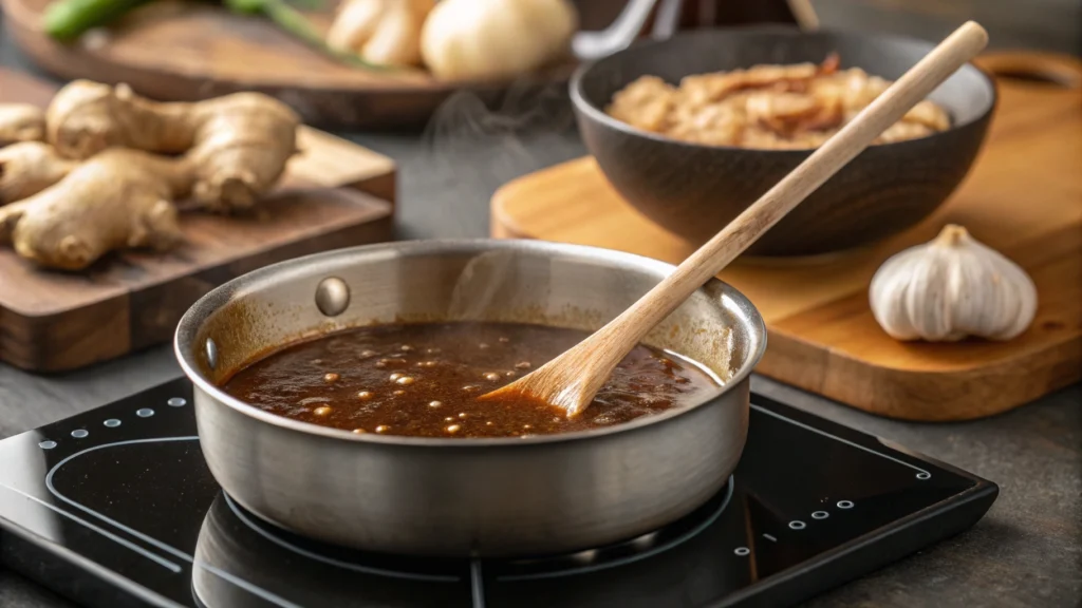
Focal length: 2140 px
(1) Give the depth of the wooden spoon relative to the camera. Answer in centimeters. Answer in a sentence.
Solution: The distance from the camera to the wooden spoon comes out to 76.1 cm.
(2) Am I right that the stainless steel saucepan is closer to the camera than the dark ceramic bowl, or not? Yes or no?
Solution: Yes
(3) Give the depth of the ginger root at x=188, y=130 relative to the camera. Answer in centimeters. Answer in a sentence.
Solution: Along the camera's viewing axis, the ginger root at x=188, y=130 is 98.9 cm out.
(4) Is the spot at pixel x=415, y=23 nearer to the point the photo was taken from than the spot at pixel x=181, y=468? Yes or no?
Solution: No
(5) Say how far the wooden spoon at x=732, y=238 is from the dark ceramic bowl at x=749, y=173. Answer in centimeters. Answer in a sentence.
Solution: Going straight from the wooden spoon at x=732, y=238 to the dark ceramic bowl at x=749, y=173 covers 13.1 cm.
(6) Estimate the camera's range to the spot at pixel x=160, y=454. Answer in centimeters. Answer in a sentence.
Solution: Measured from the camera, the spot at pixel x=160, y=454 is 76.6 cm away.
